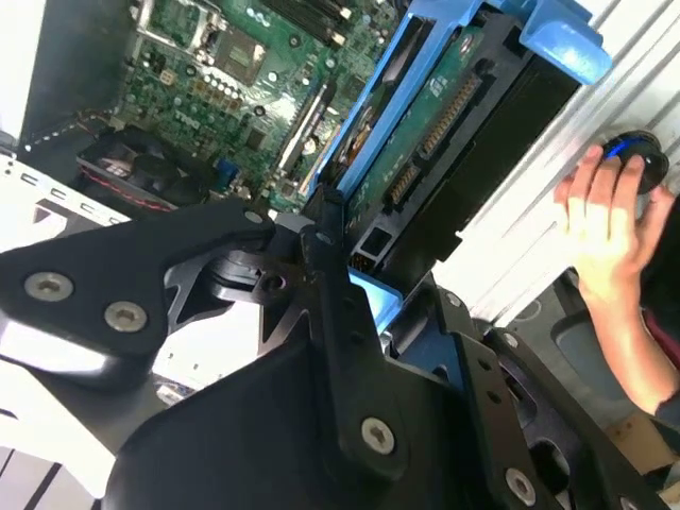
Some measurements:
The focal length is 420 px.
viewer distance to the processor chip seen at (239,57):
39.8 centimetres
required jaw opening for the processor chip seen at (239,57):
4.2 centimetres
